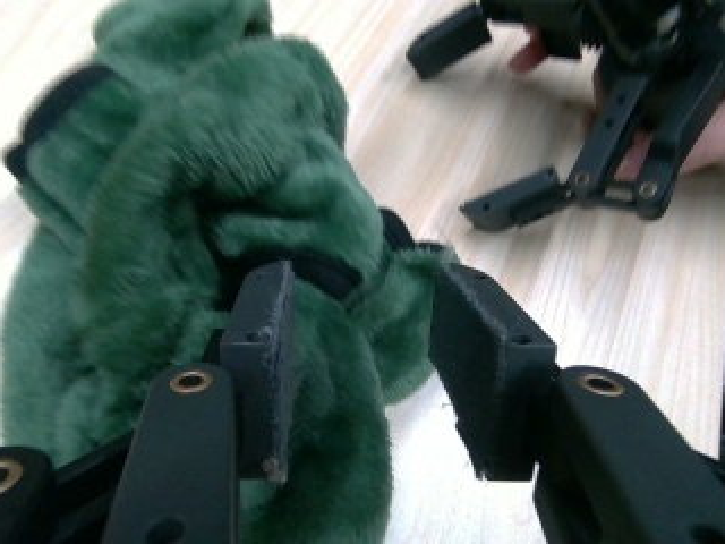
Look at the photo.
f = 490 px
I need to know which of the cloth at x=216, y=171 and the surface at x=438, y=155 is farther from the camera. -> the surface at x=438, y=155
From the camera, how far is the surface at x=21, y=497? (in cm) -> 4.9cm
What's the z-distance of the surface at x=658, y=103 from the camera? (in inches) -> 7.6in
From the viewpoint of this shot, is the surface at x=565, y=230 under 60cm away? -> yes
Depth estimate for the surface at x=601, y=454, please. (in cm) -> 6.0cm
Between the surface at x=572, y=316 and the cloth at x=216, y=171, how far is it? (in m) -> 0.165m
